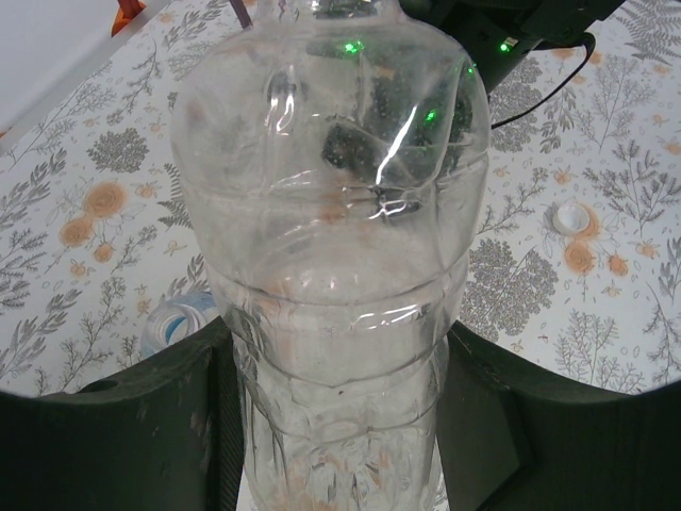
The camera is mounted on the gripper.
In this image, is the white cap less than 29cm from the tips of the fingers? Answer yes or no.

no

In this image, is the floral table cloth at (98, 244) less than 67cm from the tips of the fingers? Answer yes or no.

yes

